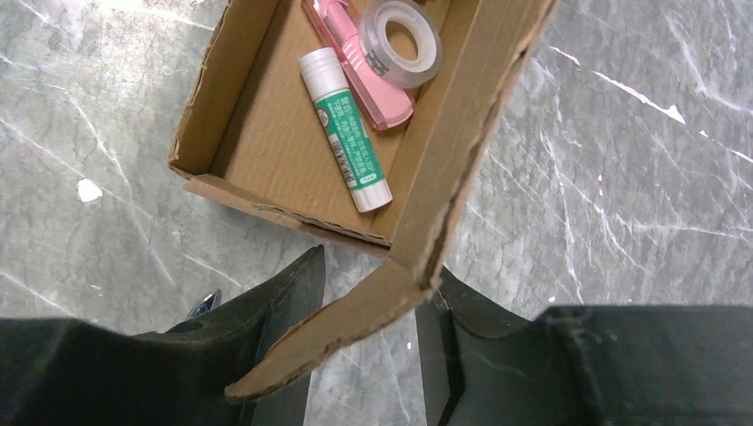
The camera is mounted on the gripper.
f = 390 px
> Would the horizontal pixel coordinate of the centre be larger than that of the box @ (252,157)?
Yes
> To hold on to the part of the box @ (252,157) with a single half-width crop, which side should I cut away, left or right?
Right
